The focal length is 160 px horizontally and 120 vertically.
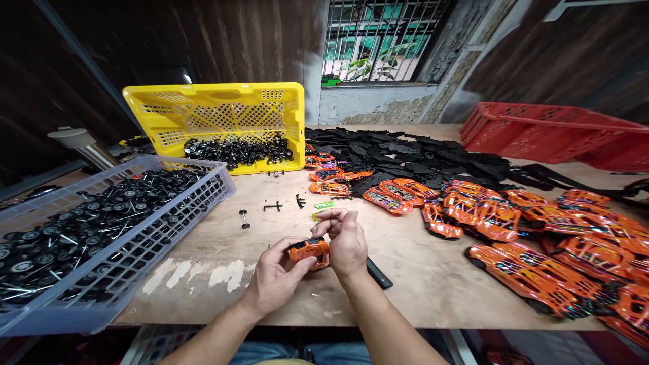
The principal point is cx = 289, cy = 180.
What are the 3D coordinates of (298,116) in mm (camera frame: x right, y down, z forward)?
(28, -264, 493)

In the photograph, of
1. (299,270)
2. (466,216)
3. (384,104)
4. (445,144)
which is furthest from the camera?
(384,104)

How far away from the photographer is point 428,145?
736mm

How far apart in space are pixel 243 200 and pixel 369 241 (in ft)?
1.17

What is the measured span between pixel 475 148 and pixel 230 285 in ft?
3.84

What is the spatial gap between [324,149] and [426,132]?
768 mm

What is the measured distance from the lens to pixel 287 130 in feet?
2.16

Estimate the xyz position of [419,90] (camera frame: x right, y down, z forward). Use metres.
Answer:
(1.444, -1.329, 1.752)

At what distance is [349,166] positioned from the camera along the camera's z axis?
58.8cm

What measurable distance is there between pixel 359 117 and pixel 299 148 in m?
1.91

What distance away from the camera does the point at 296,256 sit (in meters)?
0.22

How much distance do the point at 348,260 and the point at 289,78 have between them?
6.908 ft

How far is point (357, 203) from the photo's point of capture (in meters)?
0.45

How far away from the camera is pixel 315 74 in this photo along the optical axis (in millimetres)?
1564

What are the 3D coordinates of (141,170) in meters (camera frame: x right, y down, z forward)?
(-0.464, -0.041, 0.492)

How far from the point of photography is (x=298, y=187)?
52.8cm

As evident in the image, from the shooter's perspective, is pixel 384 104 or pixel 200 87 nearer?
pixel 200 87

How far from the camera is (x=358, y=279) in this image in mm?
196

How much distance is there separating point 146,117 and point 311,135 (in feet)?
2.39

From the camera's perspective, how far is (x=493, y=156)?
26.57 inches

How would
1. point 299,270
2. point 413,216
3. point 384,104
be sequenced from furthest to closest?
1. point 384,104
2. point 413,216
3. point 299,270

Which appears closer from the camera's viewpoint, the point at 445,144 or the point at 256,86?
the point at 256,86

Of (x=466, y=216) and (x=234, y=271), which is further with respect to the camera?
(x=466, y=216)
